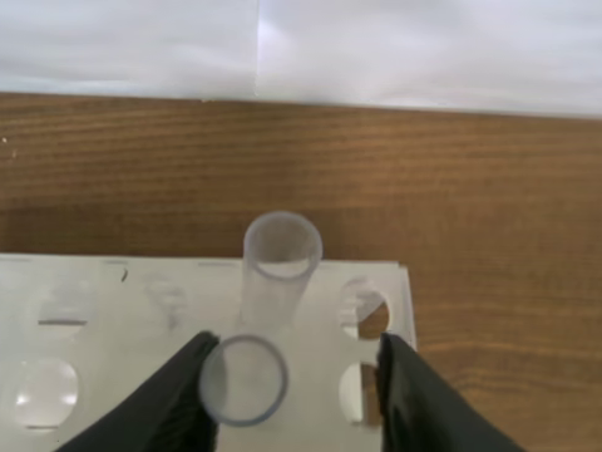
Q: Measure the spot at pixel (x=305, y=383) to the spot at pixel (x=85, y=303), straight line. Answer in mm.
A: My estimate is 69 millimetres.
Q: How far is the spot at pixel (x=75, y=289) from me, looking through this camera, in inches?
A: The depth is 4.8 inches.
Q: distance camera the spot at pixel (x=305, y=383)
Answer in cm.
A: I'd say 11.6 centimetres.
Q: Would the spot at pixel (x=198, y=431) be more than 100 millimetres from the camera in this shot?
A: no
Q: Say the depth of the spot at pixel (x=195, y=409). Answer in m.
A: Depth: 0.072 metres.
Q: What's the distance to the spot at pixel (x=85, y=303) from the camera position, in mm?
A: Looks like 121 millimetres.
